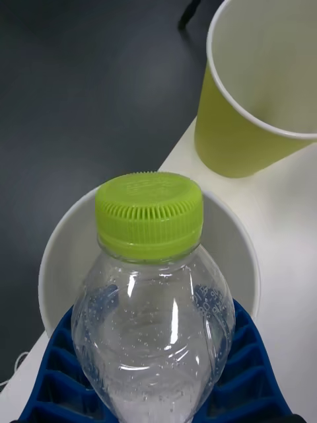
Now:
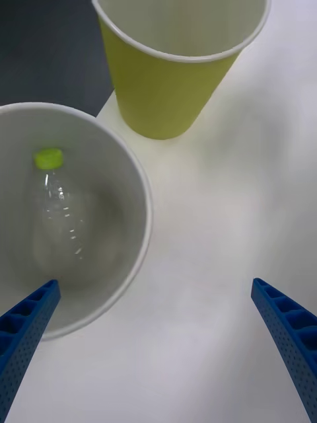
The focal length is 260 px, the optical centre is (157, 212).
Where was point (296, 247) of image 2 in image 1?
out of view
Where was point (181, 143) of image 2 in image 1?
[250, 181]
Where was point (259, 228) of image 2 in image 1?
out of view
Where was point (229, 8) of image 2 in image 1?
out of view
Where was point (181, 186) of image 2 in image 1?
[247, 224]
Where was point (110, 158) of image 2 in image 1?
[212, 218]
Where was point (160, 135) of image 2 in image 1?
[233, 174]
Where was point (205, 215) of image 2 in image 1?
[269, 255]
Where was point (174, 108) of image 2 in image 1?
[260, 160]
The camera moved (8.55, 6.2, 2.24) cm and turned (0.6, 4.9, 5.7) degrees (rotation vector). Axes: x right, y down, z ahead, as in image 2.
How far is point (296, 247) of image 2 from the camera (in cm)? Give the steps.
Match in image 1: out of view, so can't triangulate
Depth by eye ≈ 48.2 cm
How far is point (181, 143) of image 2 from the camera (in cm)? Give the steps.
Match in image 1: (250, 181)
Lens distortion: small
Without the rotation = (250, 181) rotated by (-0.6, -4.9, -5.7) degrees = (222, 177)
Disparity in x = 222 - 181 = 41 px
Pixels from centre = 222 - 157 = 65 px
Depth = (focal length · move right - pixels from centre · move ahead) / disparity = (260 · 8.55 - 65 · 2.24) / 41 = (2223 - 145.6) / 41 = 2077.4 / 41 = 50.7 cm
